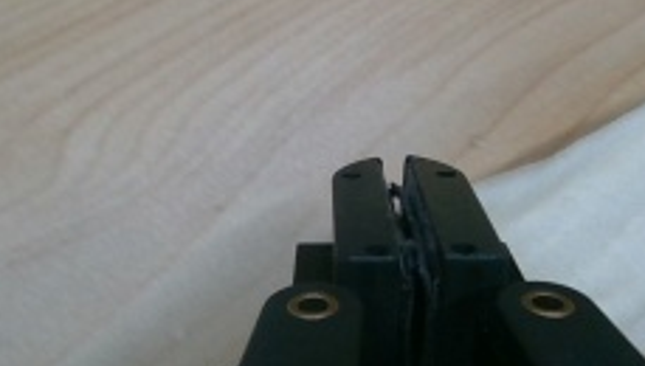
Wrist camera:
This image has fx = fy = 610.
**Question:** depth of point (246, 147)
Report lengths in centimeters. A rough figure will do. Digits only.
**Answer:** 14

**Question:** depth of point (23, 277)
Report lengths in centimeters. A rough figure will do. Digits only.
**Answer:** 12

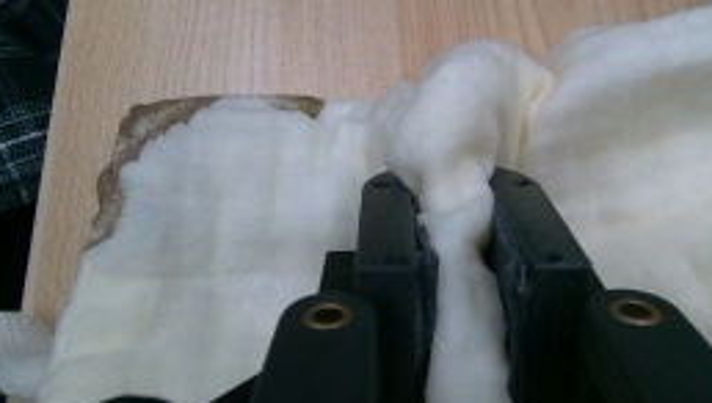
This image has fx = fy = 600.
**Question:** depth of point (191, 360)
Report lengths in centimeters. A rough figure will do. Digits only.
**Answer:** 10

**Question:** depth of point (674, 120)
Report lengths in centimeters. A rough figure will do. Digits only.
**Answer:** 9

